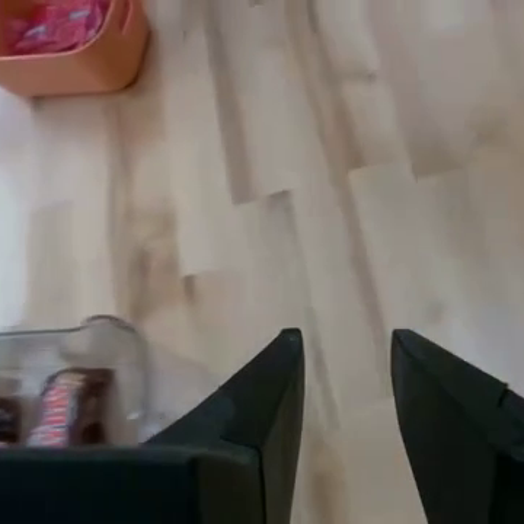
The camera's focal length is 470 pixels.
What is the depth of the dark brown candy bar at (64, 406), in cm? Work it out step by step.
Physical span ≈ 3.8 cm
Endpoints: (41, 404), (104, 411)
Span in the image = sqrt((104 - 41)^2 + (411 - 404)^2) = 63 px
Depth = focal length * physical span / span in the image = 470 * 3.8 / 63 = 28.3 cm
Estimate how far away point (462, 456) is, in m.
0.069
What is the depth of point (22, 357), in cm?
34.9
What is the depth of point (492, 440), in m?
0.060
